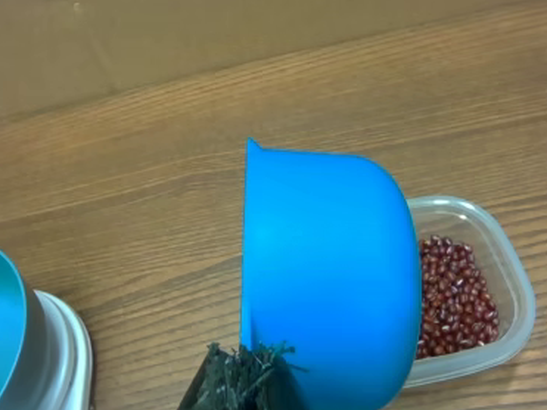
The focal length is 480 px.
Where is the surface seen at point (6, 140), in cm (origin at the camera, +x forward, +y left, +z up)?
(54.3, 31.0, 7.5)

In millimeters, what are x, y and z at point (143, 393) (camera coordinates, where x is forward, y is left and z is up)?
(357, 98, -142)

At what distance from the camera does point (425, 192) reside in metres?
0.420

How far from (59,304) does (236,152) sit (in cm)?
21.4

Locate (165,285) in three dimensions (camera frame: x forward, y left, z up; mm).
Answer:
(405, 92, -68)

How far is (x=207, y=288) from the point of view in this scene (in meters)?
0.397

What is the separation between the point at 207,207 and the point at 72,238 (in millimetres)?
132

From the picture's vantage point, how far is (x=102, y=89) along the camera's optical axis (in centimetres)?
55.4

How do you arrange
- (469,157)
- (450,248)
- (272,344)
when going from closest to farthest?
(272,344), (450,248), (469,157)

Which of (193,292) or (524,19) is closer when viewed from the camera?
(193,292)

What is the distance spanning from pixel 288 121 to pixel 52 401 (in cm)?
32.5

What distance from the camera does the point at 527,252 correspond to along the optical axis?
37.5 centimetres

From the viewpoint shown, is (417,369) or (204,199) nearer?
(417,369)

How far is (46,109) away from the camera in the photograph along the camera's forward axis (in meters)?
0.563

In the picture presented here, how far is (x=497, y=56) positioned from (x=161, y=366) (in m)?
0.443

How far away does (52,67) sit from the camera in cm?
52.3

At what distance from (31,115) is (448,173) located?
1.542 ft

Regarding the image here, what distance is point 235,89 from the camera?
532mm

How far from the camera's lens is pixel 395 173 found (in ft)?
1.433

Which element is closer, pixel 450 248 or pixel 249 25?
pixel 450 248

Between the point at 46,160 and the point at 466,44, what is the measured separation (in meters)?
0.471

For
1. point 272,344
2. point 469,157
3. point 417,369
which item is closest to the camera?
point 272,344

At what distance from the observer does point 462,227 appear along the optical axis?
33.3 centimetres
